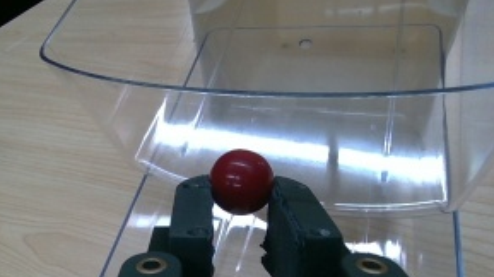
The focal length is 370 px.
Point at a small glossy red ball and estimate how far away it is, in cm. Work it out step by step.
Location: (241, 182)
Edge pixels: (242, 149), (242, 214)
Apparent span = 214 - 149 = 65 px
Physical span ≈ 1.9 cm
Distance = focal length · physical span / apparent span = 370 · 1.9 / 65 = 10.8 cm
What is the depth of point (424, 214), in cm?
20.8
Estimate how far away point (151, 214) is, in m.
0.240
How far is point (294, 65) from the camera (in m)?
0.326
